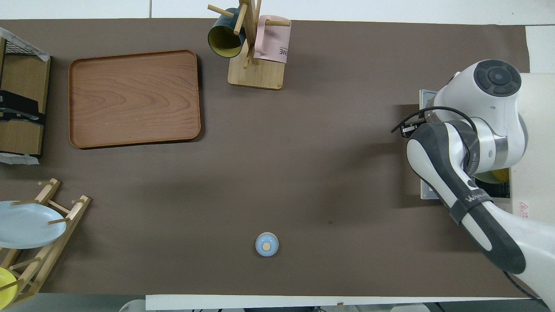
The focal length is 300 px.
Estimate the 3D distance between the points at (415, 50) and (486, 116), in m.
0.49
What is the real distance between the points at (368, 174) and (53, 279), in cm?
92.6
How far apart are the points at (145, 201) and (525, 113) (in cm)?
97.2
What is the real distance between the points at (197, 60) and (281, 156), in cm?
37.9
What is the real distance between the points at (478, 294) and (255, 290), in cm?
62.0
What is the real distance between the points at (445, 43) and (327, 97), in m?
0.39
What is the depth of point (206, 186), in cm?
84.5
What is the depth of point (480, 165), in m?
0.48
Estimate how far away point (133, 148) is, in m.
0.84
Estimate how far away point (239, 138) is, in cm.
85.6
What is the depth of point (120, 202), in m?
0.84
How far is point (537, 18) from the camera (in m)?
0.89
